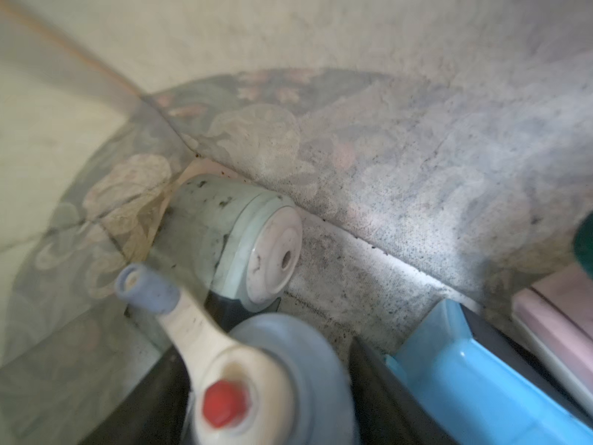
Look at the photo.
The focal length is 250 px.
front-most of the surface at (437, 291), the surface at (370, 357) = surface at (370, 357)
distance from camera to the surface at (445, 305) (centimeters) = 14.2
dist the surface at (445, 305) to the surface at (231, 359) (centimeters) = 12.0
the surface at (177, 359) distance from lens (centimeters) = 7.6
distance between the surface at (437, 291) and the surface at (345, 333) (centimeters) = 5.8
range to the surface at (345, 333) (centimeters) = 16.1
